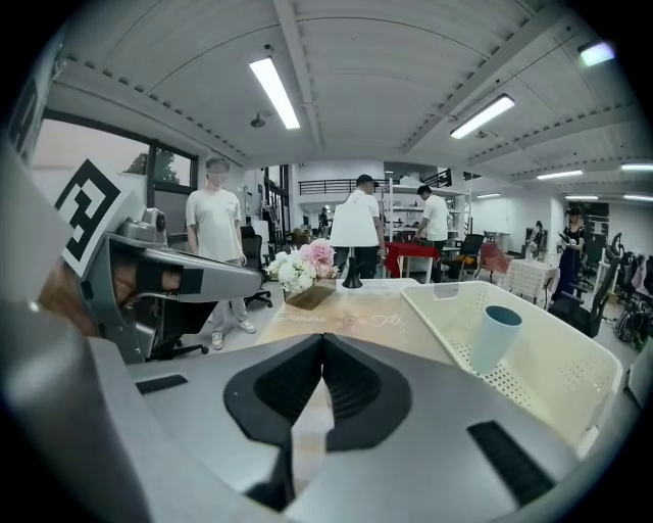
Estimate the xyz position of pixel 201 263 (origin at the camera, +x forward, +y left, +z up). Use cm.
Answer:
(9.7, 9.4, -0.3)

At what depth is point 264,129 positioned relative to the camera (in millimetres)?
2167

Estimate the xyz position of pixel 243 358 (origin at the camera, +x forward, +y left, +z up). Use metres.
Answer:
(0.066, 0.043, -0.051)

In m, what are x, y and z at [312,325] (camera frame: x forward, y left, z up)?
(0.419, 0.040, -0.188)

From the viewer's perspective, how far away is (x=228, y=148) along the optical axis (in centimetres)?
245.3

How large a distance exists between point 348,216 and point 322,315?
0.384 m

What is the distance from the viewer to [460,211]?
2.749 meters

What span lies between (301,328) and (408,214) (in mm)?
3485

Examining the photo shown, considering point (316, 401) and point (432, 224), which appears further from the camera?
point (432, 224)

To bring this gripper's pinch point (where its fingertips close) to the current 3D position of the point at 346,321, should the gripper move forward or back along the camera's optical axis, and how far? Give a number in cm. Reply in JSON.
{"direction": "forward", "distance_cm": 32.7}

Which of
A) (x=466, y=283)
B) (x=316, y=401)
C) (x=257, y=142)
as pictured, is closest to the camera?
(x=316, y=401)

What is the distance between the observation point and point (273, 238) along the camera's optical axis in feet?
13.084

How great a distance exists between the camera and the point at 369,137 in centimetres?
257.9

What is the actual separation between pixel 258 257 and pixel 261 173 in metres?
3.414

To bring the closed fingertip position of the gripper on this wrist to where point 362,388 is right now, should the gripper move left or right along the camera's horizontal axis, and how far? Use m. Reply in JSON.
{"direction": "right", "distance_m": 0.025}

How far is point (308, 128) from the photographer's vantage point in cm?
228.6

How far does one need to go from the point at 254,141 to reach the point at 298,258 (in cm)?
344.1

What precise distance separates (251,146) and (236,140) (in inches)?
15.56

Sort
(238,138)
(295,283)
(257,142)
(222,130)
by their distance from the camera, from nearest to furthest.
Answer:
1. (295,283)
2. (222,130)
3. (238,138)
4. (257,142)

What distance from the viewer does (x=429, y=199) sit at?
6.787 feet

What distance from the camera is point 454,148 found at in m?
2.294

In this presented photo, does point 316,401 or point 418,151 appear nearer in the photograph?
point 316,401

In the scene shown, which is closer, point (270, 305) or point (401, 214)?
point (270, 305)

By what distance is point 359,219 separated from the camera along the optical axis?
590 mm

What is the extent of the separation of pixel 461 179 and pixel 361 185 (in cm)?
341.2

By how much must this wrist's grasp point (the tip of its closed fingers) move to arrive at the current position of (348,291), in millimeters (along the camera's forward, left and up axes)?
(538, -99, -84)

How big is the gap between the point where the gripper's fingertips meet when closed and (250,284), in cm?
7.7
